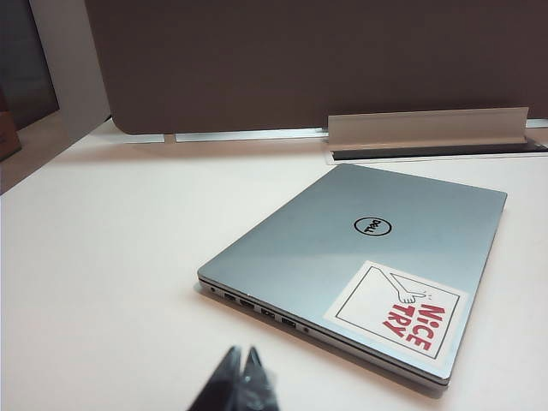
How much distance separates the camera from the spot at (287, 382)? around 0.279 m
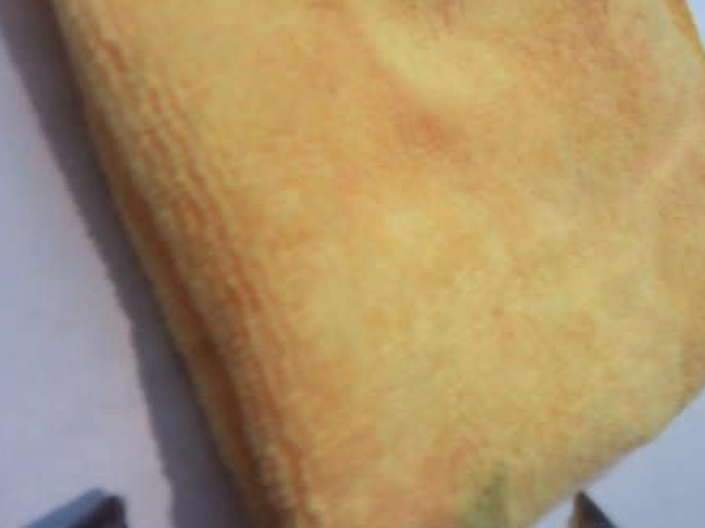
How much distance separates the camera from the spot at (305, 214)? around 0.105 m
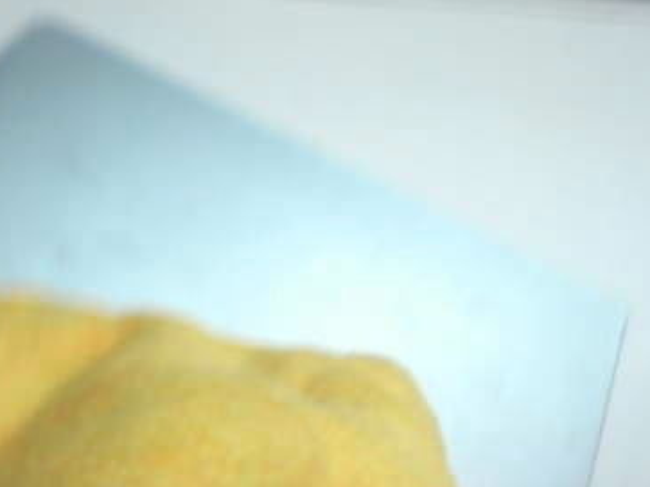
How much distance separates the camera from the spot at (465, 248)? around 0.280 m
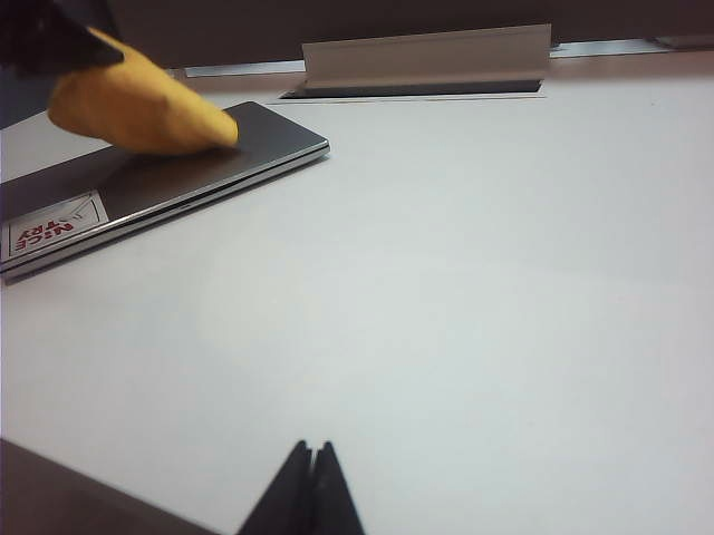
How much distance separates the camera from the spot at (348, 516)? around 0.076 m
